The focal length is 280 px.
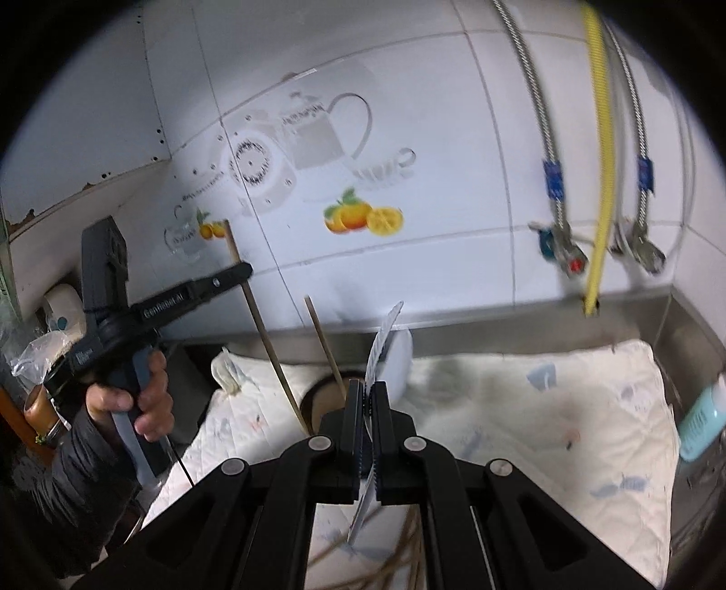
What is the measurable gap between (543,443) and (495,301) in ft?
0.68

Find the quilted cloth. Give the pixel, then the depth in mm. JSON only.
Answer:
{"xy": [545, 409], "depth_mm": 307}

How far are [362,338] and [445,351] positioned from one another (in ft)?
0.41

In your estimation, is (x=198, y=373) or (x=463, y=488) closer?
(x=463, y=488)

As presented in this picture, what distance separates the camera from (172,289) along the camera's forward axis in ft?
0.54

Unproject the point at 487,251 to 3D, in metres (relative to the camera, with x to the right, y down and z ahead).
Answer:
(0.155, -0.079, 0.321)

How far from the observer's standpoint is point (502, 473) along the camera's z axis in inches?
2.47

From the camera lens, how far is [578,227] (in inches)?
10.45

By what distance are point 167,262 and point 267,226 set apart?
273mm

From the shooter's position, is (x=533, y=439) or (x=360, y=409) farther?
(x=533, y=439)

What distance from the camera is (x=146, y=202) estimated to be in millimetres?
377

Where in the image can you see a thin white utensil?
[379,345]

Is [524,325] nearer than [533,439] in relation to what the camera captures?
No

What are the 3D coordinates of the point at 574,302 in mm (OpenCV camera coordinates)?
(294, -15, 310)

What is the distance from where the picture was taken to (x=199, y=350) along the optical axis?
0.53 m

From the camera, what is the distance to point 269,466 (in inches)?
2.79

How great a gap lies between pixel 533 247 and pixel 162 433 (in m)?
0.45

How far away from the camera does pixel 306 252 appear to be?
380 mm

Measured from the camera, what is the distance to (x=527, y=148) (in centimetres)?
23.5
